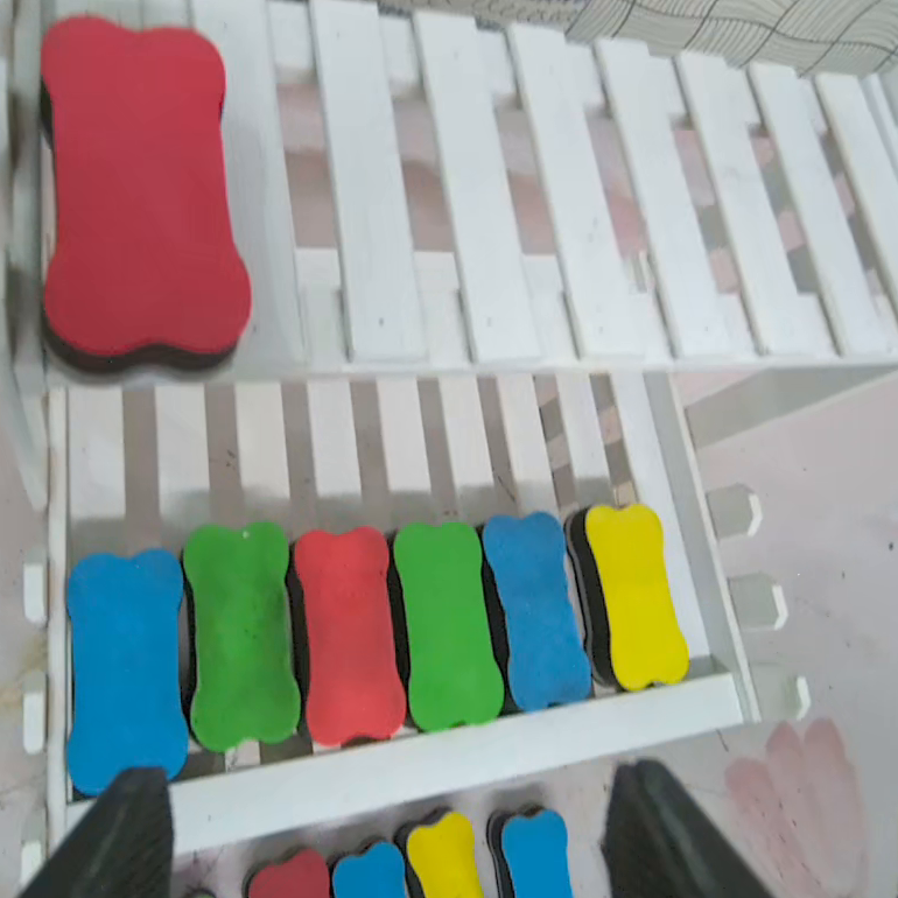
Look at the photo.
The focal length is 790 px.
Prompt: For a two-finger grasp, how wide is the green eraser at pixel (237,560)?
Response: 0.033 meters

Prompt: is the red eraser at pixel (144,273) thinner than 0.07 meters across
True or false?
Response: true

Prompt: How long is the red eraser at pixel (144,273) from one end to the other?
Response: 0.068 meters

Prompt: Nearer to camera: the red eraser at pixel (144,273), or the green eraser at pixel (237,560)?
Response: the red eraser

